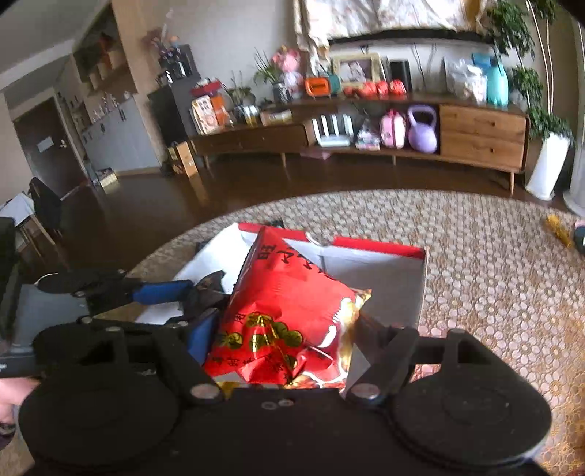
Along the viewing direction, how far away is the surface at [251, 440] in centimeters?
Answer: 4.2cm
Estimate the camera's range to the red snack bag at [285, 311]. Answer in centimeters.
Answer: 11.6cm
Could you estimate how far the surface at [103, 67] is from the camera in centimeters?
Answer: 218.4cm
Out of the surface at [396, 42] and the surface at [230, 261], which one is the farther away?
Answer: The surface at [396, 42]
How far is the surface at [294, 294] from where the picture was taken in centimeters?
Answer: 12.0cm
